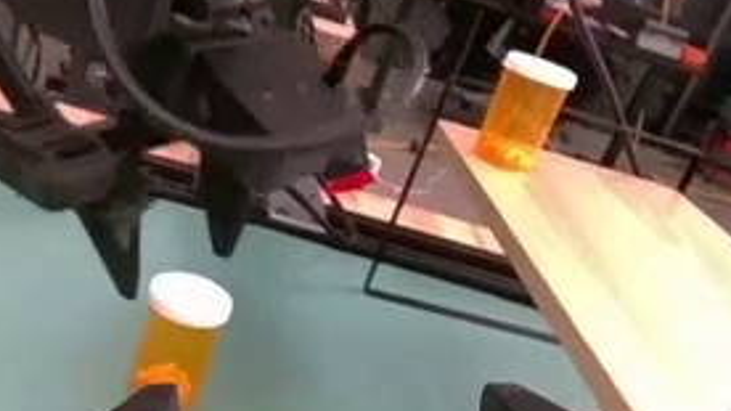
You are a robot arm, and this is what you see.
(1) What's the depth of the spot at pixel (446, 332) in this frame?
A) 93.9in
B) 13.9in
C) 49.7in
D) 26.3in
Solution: D
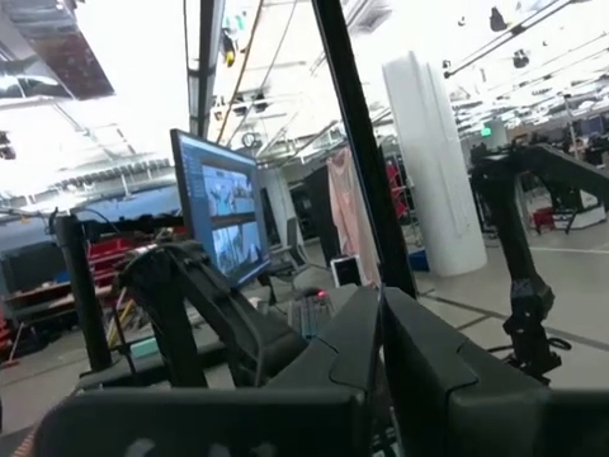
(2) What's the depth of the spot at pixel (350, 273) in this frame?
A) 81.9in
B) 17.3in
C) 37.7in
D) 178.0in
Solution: A
